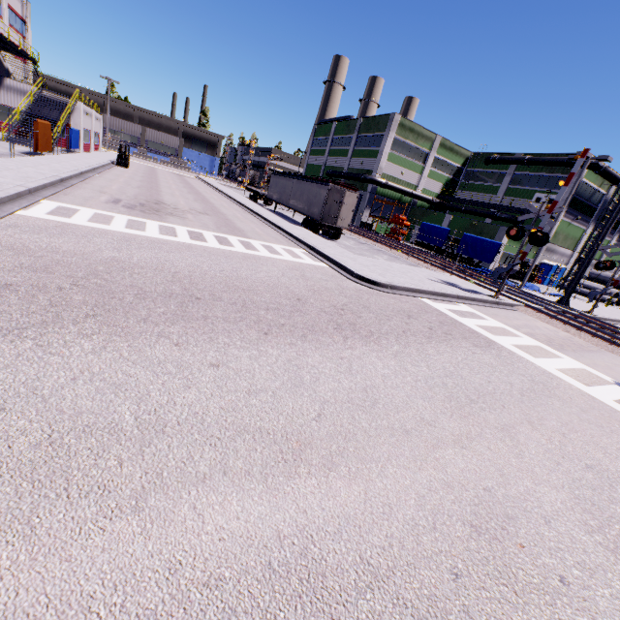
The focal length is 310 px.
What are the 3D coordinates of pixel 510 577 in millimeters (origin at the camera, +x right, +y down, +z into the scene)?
(1824, 2442, 2826)

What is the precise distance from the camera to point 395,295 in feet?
39.6

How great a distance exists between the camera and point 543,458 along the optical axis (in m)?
4.70

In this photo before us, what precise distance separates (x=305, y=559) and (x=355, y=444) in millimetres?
1539

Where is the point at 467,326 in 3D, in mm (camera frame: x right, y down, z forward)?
(5411, 583, 10656)

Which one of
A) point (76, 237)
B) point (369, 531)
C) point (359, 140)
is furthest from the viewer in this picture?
point (359, 140)

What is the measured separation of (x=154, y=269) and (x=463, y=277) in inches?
759

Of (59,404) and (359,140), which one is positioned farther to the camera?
(359,140)

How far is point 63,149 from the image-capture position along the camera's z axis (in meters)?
32.4

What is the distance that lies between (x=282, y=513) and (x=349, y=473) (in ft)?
3.06

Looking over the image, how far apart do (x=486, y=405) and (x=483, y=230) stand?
123 feet

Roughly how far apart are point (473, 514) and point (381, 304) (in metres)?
7.36

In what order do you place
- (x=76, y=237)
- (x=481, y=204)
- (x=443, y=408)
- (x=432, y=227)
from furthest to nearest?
(x=481, y=204)
(x=432, y=227)
(x=76, y=237)
(x=443, y=408)

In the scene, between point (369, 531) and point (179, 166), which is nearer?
point (369, 531)

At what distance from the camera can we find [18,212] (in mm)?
8898

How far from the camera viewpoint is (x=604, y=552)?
3.38 meters

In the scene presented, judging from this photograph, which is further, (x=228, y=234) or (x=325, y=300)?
(x=228, y=234)

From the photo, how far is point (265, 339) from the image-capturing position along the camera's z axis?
5816 mm

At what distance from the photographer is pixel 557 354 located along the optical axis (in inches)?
416

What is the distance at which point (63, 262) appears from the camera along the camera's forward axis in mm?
6578

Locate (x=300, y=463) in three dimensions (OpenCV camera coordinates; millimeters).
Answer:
(-100, 1674, 3379)

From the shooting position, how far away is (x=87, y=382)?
3.63 metres

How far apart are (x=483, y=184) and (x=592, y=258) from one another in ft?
98.2
